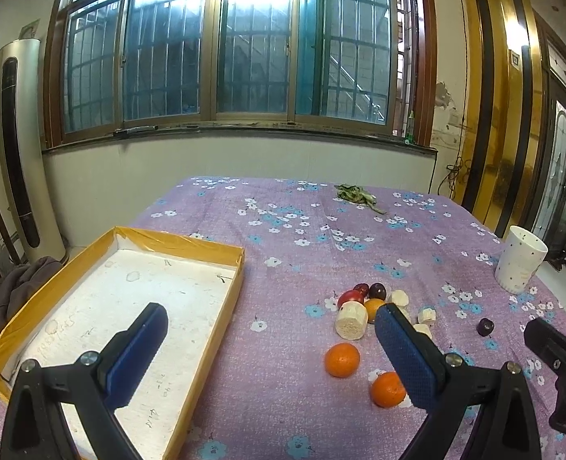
The surface at column 281, row 374 lies at roughly 0.2 m from the camera.
Between the surface at column 223, row 322 and the surface at column 464, row 141, the one closer to the camera is the surface at column 223, row 322.
The real-world distance between the surface at column 387, row 108 and the surface at column 281, row 374 is approximately 1.5 m.
